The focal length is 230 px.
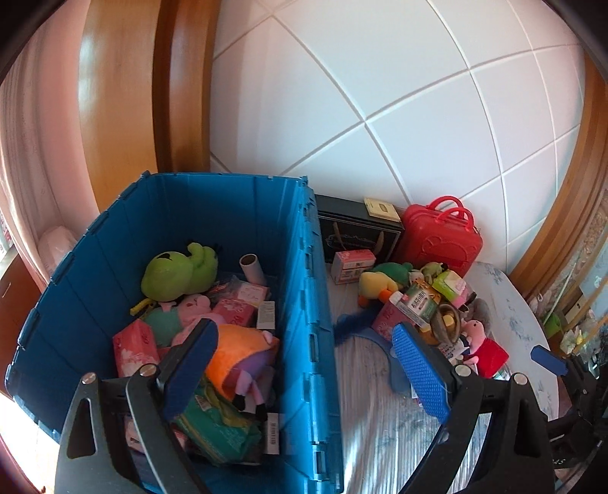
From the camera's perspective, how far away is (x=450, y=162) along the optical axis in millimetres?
627

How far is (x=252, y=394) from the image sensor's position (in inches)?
11.62

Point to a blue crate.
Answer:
[300, 266]

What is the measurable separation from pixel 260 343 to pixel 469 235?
2.245 feet

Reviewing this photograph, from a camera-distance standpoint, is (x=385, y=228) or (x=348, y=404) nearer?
(x=348, y=404)

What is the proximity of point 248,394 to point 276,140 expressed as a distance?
0.630m

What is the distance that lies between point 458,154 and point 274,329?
0.774 m

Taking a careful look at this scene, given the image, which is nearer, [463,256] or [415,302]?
[415,302]

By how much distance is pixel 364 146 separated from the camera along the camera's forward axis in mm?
623

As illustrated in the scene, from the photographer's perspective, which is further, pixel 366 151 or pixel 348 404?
pixel 366 151

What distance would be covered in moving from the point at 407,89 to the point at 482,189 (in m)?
0.485

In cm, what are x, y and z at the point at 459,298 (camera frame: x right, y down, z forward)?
(40.1, 10.6, 49.2)

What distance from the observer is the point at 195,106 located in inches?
17.59

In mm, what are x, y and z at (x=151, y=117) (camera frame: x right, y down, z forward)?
(-373, -344, 411)

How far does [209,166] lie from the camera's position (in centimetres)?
60.2

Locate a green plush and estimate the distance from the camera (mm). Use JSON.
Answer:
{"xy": [176, 272], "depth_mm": 440}

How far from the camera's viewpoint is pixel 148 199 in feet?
1.518

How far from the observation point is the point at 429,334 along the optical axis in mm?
505

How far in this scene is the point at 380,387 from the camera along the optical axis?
462 mm
